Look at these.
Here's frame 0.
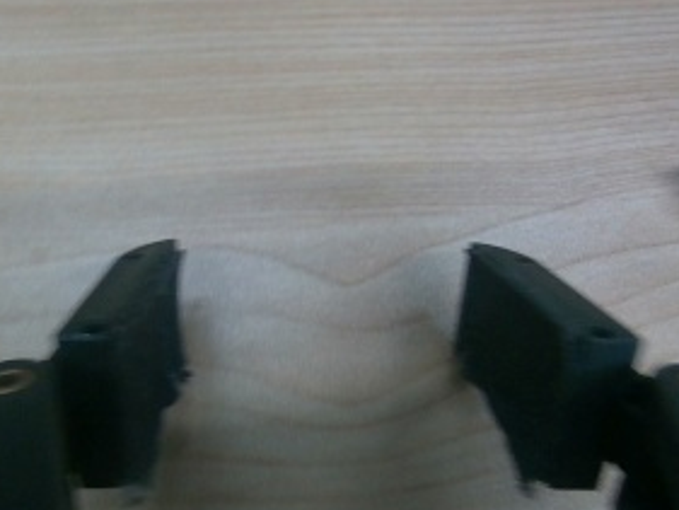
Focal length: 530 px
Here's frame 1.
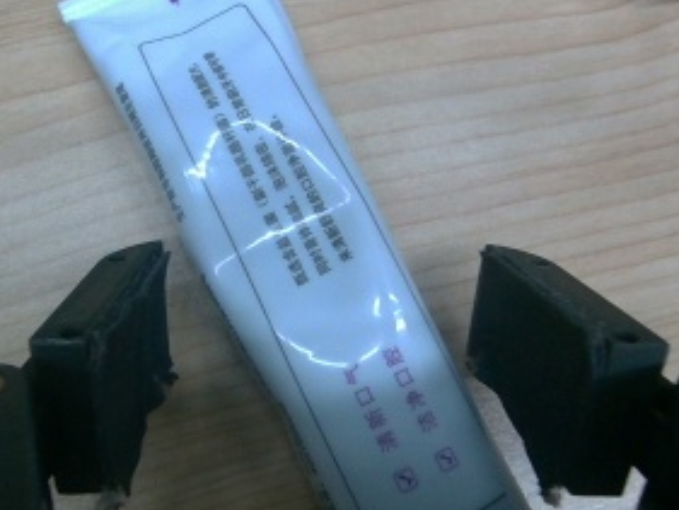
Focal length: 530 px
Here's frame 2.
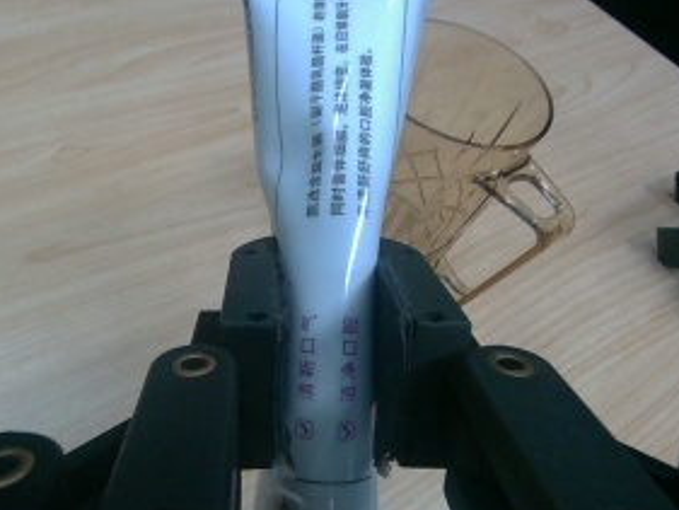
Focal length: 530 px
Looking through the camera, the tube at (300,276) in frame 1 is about 9 cm away.
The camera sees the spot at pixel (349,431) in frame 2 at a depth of 9 cm.
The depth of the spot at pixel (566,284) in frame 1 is 8 cm.
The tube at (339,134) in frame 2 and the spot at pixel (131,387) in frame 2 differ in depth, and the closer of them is the tube at (339,134) in frame 2.
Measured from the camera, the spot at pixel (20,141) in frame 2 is 26 cm away.
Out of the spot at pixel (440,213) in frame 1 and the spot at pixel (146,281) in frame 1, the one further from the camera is the spot at pixel (440,213) in frame 1.
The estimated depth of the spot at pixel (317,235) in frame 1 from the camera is 9 cm.
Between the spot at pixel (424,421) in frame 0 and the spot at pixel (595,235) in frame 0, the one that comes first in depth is the spot at pixel (424,421) in frame 0.
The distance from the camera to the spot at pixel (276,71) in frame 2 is 9 cm.
